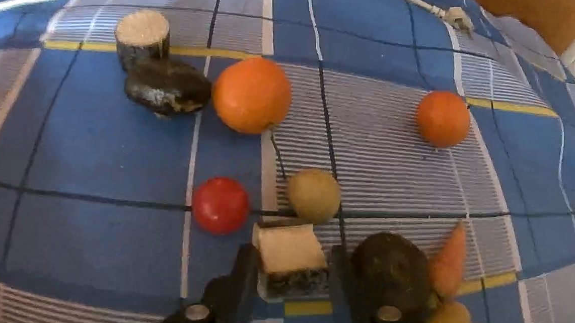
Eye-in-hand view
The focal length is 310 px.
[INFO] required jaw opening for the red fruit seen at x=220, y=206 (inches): 1.0
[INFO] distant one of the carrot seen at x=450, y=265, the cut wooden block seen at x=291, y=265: carrot
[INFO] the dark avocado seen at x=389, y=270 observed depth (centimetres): 12.6
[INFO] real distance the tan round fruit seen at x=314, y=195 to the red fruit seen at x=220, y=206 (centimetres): 4.2
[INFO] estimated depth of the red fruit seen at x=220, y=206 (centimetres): 12.6
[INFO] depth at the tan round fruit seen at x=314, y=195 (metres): 0.139
